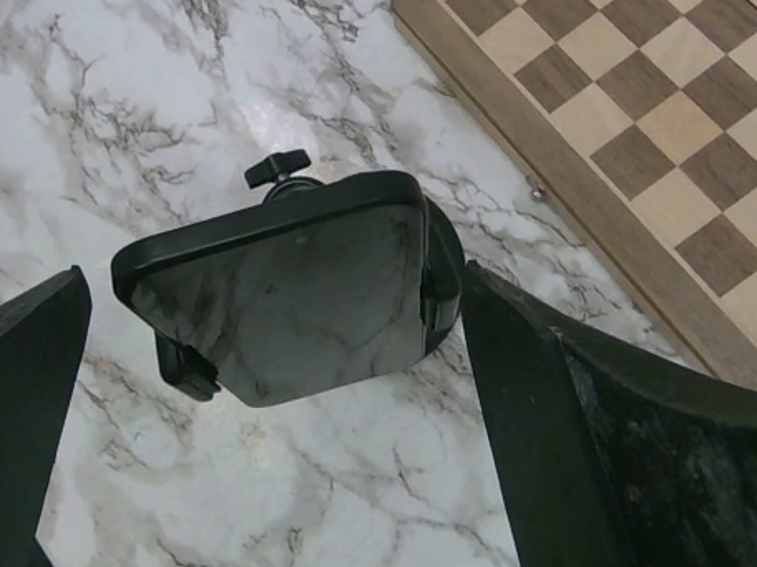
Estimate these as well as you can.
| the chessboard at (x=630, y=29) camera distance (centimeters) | 35.4 |
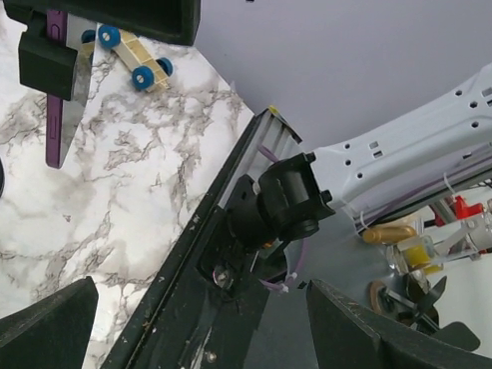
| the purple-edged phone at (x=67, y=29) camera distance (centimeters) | 16.4 |
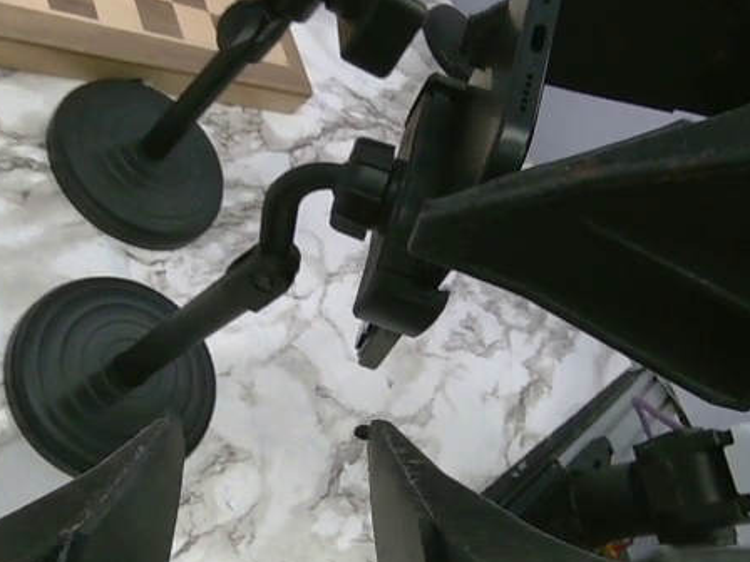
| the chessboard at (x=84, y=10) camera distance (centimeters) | 39.1 |
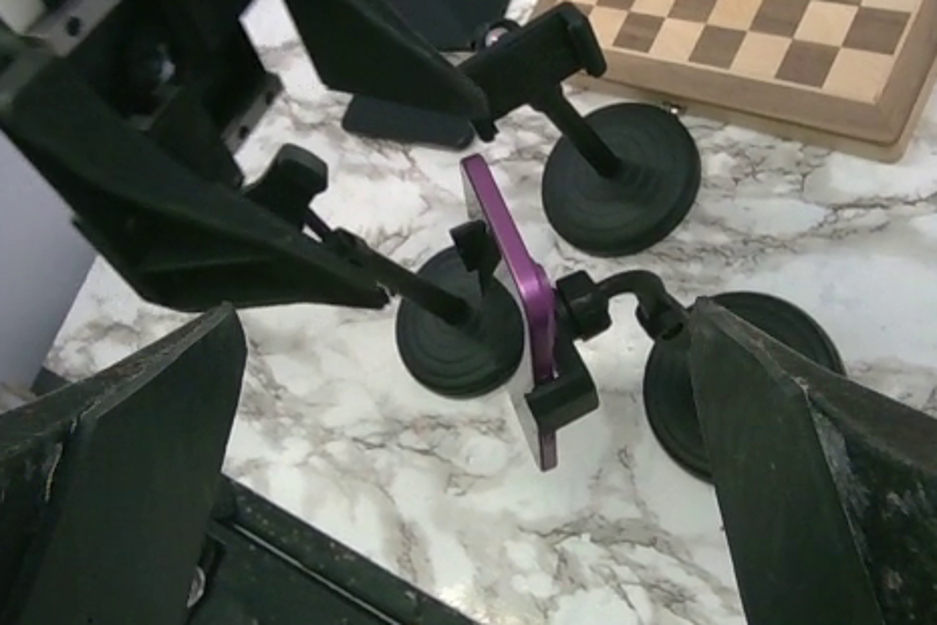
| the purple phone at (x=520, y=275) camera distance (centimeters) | 24.2 |
